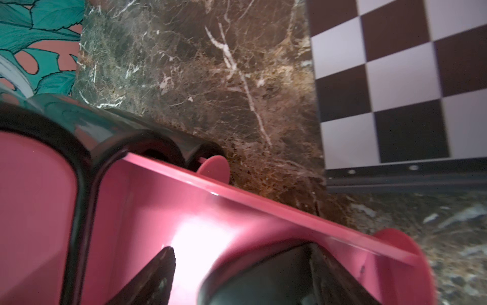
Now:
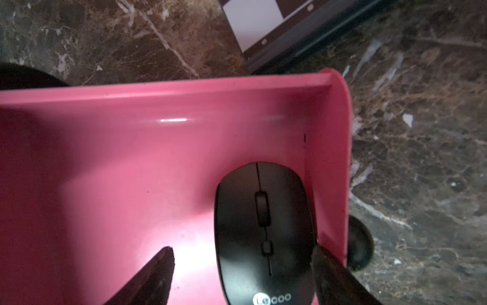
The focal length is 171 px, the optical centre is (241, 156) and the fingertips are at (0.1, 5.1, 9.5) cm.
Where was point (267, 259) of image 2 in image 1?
out of view
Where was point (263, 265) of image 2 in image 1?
out of view
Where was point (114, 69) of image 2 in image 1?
[202, 106]
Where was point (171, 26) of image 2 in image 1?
[262, 94]
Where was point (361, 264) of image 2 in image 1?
out of view
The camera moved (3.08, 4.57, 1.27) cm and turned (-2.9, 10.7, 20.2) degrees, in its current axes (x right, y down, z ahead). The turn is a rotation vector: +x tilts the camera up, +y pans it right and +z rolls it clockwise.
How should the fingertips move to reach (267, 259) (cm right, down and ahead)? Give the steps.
Match in image 1: out of view, so can't triangulate
Depth by eye ≈ 9.3 cm
Right of the camera ≈ 1.4 cm
Down from the camera ≈ 5.2 cm
From the fingertips = (right, down, depth) - fingertips = (1.4, 5.2, 9.3) - (0.1, 5.1, 9.5) = (1.3, 0.1, -0.2) cm
Would closing now pinch that exact spot? yes
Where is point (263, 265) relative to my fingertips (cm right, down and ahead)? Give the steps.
Match in image 1: out of view, so can't triangulate
Depth by eye ≈ 9.3 cm
Right of the camera ≈ 1.2 cm
Down from the camera ≈ 5.5 cm
From the fingertips = (right, down, depth) - fingertips = (1.2, 5.5, 9.3) - (0.1, 5.1, 9.5) = (1.1, 0.4, -0.2) cm
Would closing now pinch that exact spot? yes
